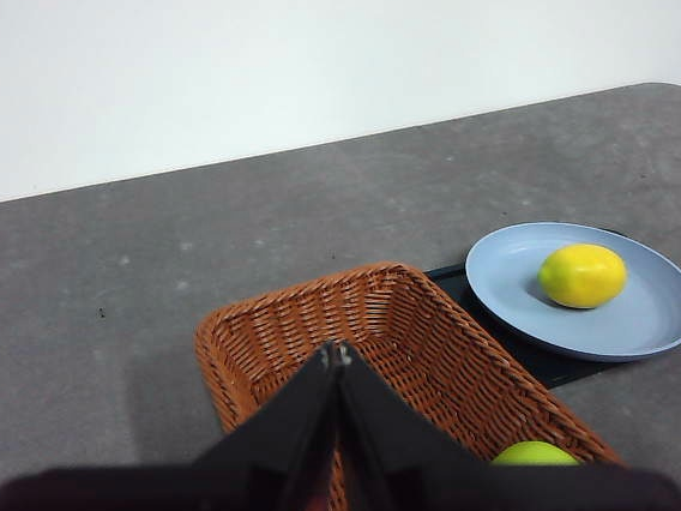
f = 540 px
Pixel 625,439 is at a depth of 40 centimeters.
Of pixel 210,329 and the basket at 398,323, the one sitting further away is the basket at 398,323.
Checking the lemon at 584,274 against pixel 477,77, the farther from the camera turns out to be pixel 477,77.
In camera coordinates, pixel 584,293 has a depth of 48 centimeters.
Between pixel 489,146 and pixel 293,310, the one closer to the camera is pixel 293,310.
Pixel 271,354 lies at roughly 44 centimeters from the camera.
